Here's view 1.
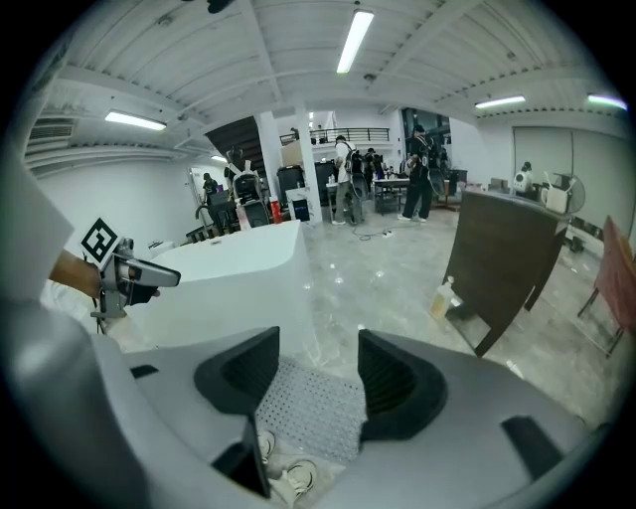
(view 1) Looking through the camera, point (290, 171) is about 117.6 inches away.
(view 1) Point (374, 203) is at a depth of 138.5 inches.
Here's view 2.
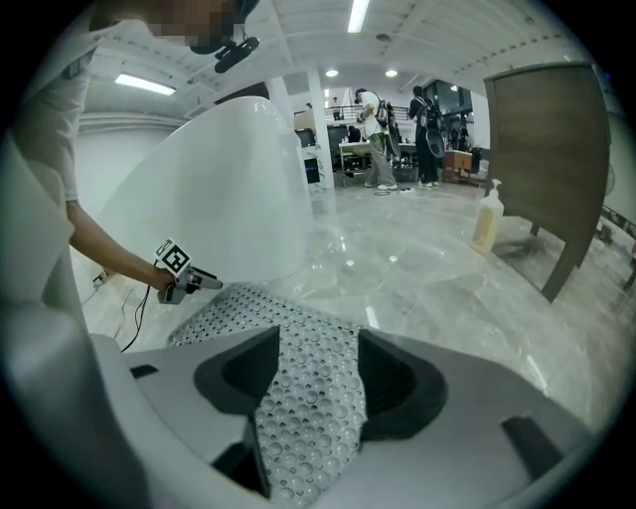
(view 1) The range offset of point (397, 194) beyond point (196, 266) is 103.1 inches.
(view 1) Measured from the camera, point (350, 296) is 44.1 inches away.
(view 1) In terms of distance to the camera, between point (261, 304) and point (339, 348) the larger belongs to point (339, 348).
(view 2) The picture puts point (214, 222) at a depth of 16.4 inches.
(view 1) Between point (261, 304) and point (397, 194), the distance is 149.3 inches.
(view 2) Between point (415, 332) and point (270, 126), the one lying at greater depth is point (270, 126).
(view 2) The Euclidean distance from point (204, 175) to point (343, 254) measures 22.1 inches.
